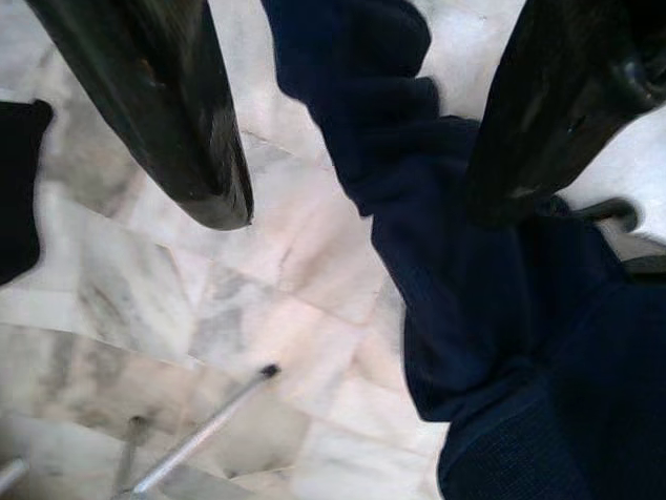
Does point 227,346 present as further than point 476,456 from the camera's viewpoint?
Yes

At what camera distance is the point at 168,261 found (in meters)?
0.90

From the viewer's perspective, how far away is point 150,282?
36.27 inches

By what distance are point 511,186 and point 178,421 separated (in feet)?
3.69

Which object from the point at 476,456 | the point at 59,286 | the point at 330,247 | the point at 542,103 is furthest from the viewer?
the point at 59,286

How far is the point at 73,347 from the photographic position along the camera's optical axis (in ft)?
3.36

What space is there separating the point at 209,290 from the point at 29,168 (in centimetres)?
42.8

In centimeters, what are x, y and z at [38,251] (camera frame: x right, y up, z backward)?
(-64.1, -0.3, -90.2)

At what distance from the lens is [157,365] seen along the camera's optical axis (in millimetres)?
985

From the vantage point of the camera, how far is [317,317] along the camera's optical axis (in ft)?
2.85

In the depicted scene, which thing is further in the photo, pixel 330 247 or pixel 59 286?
pixel 59 286

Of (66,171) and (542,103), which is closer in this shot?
(542,103)

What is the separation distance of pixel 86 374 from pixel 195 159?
119.5 cm

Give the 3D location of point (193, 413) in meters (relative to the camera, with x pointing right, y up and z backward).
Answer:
(-0.340, -0.399, -1.009)

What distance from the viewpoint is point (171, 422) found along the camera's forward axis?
103.3 cm

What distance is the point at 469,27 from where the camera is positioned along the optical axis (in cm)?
65.0

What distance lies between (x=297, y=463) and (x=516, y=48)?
1085mm

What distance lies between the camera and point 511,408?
117mm

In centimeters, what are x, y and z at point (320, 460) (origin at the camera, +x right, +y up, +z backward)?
(-2.9, -50.1, -98.3)

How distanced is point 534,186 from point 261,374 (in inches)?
35.81

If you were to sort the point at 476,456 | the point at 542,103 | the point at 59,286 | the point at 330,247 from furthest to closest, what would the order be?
1. the point at 59,286
2. the point at 330,247
3. the point at 476,456
4. the point at 542,103

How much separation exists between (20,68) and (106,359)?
0.67m

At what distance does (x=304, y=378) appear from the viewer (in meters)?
0.92
